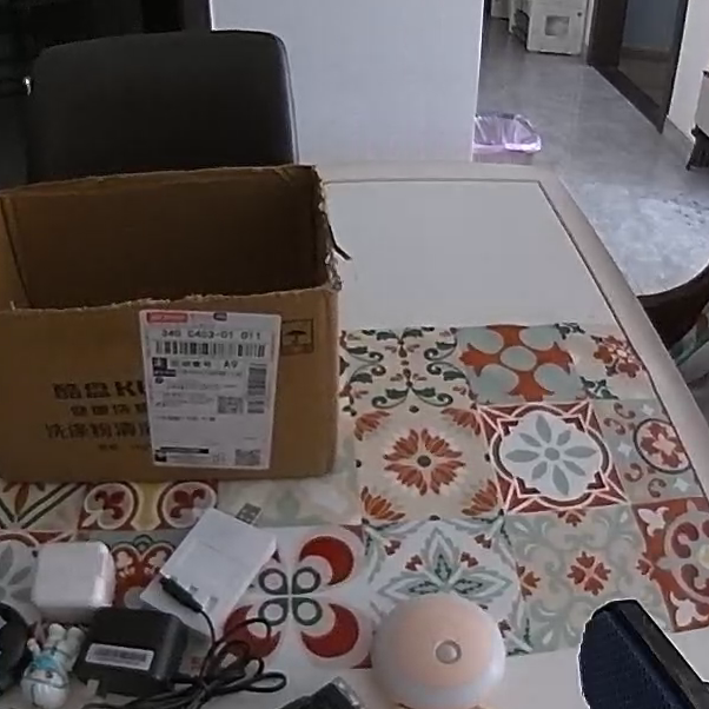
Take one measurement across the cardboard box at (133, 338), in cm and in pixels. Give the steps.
True size ≈ 20.5 cm
Edge pixels: (129, 176), (137, 480)
Size in the image = √((137 - 129)² + (480 - 176)²) = 304 px
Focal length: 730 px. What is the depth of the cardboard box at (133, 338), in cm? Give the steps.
Distance = focal length × true size / size in the image = 730 × 20.5 / 304 = 49.2 cm
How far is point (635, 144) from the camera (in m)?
2.545
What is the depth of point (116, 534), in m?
0.450
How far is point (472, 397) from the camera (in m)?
0.525
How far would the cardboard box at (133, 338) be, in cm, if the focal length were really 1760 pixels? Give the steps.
Distance = focal length × true size / size in the image = 1760 × 20.5 / 304 = 118.7 cm
